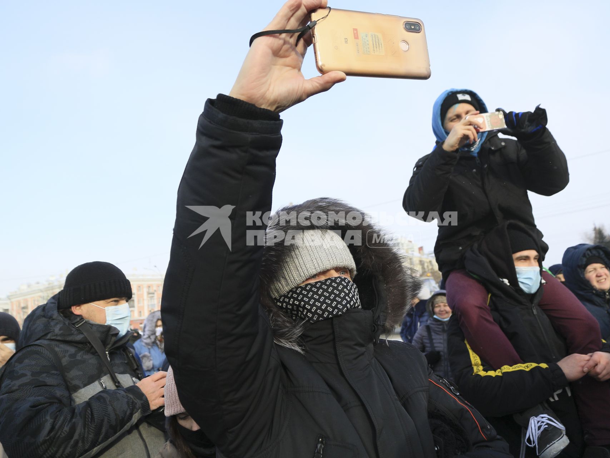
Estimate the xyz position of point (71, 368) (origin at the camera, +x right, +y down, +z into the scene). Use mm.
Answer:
(-1302, 776, 2836)

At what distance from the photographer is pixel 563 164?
2954mm

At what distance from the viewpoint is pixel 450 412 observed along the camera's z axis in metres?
2.00

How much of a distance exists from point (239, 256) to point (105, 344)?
83.9 inches

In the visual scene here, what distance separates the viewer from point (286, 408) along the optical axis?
5.47 ft

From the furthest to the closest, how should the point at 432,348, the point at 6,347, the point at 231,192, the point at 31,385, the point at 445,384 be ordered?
1. the point at 432,348
2. the point at 6,347
3. the point at 31,385
4. the point at 445,384
5. the point at 231,192

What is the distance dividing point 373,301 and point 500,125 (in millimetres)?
1355

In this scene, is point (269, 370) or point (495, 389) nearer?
point (269, 370)

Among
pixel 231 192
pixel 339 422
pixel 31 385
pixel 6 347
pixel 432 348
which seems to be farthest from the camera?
pixel 432 348

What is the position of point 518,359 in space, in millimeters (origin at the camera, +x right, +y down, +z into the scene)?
(1219, 744, 2827)

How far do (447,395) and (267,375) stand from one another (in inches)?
34.2

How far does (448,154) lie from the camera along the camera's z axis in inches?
110

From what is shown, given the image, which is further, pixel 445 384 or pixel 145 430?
pixel 145 430

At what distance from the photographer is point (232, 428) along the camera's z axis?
1517 mm

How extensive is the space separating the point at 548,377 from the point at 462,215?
1.05 m

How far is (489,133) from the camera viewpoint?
3.13m

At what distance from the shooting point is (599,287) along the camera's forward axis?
4345 millimetres

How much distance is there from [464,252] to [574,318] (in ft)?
2.47

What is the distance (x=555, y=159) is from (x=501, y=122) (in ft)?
1.28

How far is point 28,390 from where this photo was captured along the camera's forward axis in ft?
8.51

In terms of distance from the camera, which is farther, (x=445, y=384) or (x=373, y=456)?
(x=445, y=384)

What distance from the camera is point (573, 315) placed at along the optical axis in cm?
299

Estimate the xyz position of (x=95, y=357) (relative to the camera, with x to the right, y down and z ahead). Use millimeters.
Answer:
(-1230, 752, 2980)
